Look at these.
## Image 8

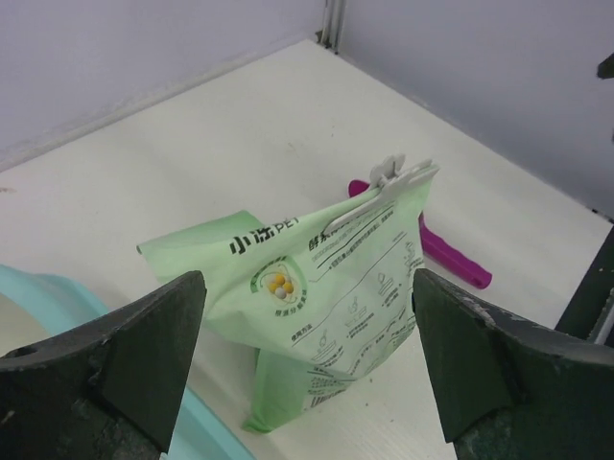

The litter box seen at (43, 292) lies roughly 26.6 centimeters from the fingertips.
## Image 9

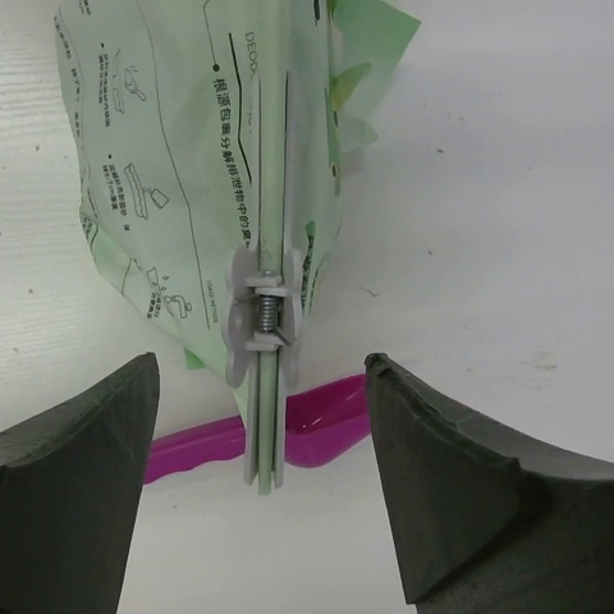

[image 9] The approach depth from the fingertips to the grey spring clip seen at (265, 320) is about 1.4 centimeters.
